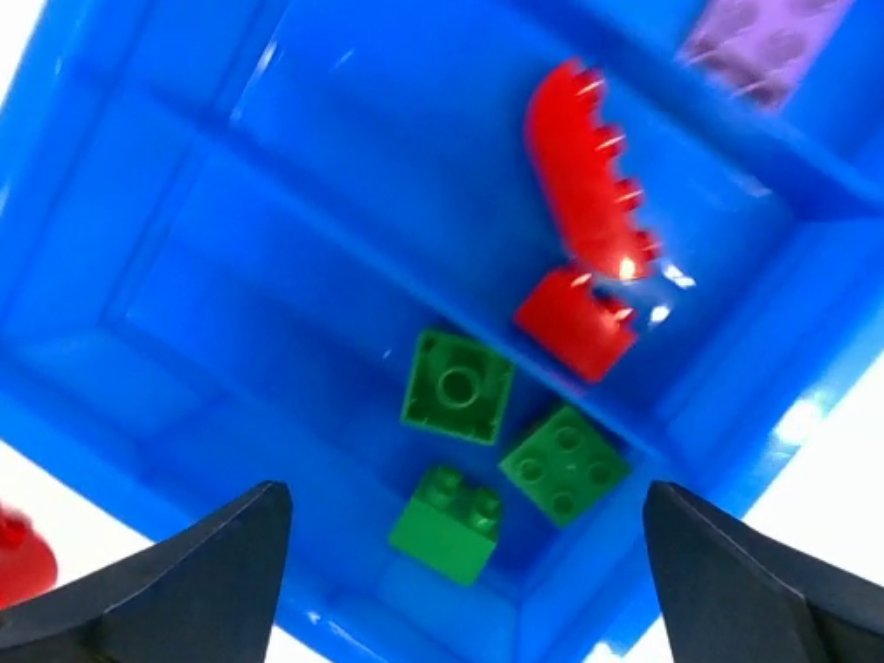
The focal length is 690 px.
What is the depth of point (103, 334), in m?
0.23
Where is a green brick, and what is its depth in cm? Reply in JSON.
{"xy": [460, 381], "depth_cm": 22.2}
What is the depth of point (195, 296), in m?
0.24
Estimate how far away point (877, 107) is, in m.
0.21
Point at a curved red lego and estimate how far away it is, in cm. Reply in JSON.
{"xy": [573, 150], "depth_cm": 19.0}
